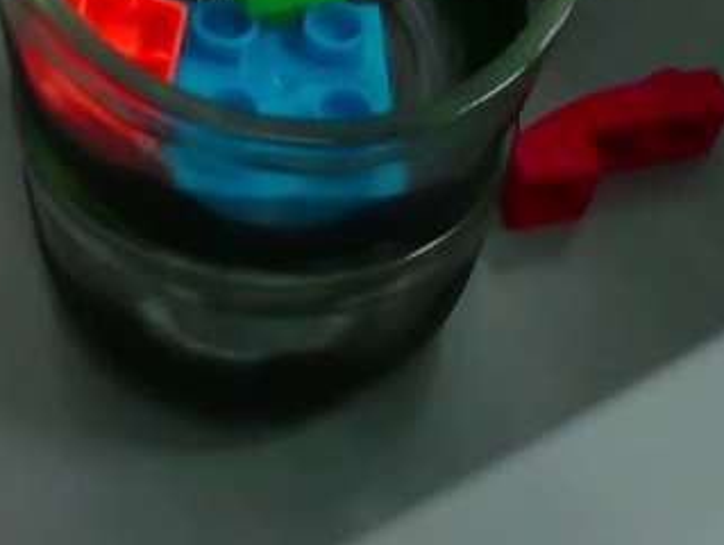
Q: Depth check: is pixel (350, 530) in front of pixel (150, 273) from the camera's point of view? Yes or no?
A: No.
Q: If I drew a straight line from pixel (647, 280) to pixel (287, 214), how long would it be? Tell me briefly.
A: Going straight from pixel (647, 280) to pixel (287, 214) covers 0.105 m.
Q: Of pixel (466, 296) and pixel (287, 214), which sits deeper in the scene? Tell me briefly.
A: In this photo, of pixel (466, 296) and pixel (287, 214), the more distant one is pixel (466, 296).
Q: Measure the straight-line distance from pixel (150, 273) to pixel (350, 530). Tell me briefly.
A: A straight line from pixel (150, 273) to pixel (350, 530) would be 0.060 m long.
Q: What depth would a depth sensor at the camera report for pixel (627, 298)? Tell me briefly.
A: The camera is separated from pixel (627, 298) by 0.258 m.
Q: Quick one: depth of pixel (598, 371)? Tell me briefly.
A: Relative to the camera, pixel (598, 371) sits at a depth of 0.248 m.
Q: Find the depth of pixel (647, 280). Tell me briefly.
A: Relative to the camera, pixel (647, 280) sits at a depth of 0.261 m.
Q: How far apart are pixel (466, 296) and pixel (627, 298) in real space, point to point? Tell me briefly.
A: From pixel (466, 296) to pixel (627, 298) it is 0.030 m.
